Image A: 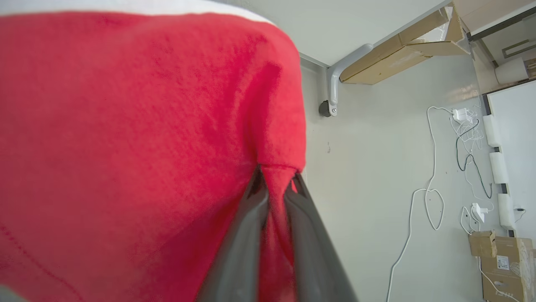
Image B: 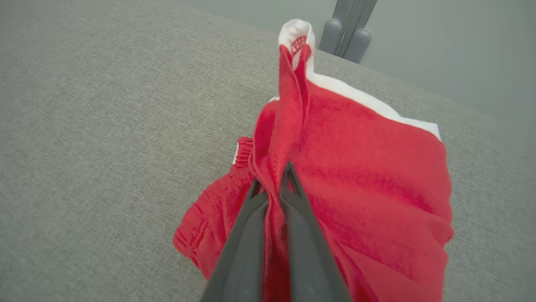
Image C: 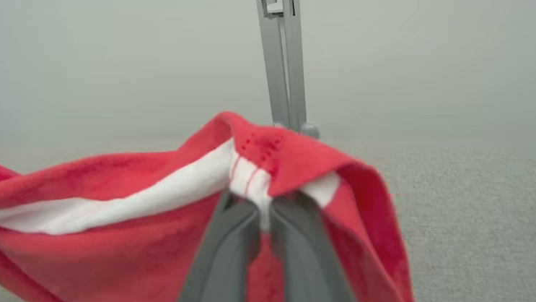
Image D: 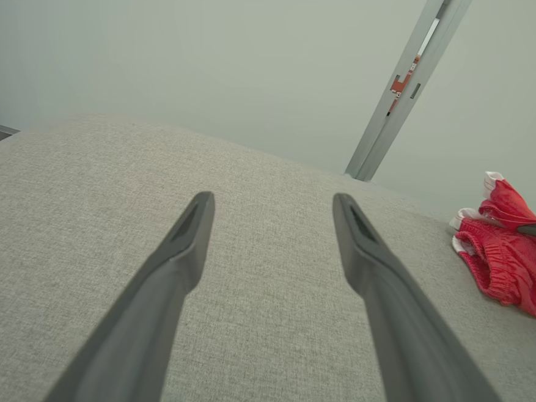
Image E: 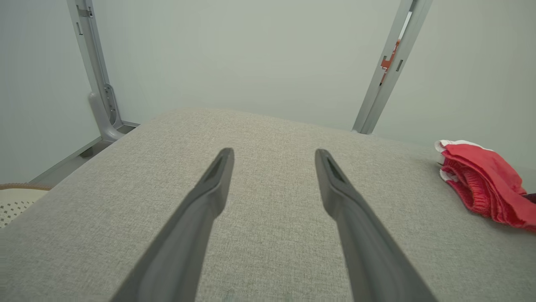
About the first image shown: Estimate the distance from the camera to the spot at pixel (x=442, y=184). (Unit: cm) approx. 147 cm
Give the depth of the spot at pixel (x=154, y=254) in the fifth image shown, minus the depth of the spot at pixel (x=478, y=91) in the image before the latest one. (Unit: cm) -58 cm
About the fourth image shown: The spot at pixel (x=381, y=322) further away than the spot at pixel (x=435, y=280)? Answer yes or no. no
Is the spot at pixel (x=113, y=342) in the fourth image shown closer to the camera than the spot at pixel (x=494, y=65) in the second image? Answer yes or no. yes
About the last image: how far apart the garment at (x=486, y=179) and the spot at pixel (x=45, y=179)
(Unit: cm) approx. 106 cm
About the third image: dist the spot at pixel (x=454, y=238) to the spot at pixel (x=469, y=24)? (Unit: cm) approx. 45 cm
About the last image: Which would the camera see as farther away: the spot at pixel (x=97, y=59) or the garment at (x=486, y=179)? the spot at pixel (x=97, y=59)
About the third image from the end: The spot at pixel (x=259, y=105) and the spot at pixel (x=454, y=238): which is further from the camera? the spot at pixel (x=259, y=105)
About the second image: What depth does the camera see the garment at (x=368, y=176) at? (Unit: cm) approx. 14 cm
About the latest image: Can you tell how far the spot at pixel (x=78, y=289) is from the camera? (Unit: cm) approx. 15 cm
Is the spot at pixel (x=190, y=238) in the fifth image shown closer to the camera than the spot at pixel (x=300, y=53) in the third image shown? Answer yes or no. yes
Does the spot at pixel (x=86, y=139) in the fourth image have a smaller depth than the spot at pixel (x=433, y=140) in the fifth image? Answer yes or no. yes
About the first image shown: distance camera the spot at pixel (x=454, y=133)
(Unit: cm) approx. 181 cm
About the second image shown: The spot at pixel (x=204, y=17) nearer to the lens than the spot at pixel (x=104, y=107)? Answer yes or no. no
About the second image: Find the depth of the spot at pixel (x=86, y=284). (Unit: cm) approx. 13 cm
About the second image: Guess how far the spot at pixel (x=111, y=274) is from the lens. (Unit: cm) approx. 14 cm
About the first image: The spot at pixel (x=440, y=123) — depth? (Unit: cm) approx. 164 cm
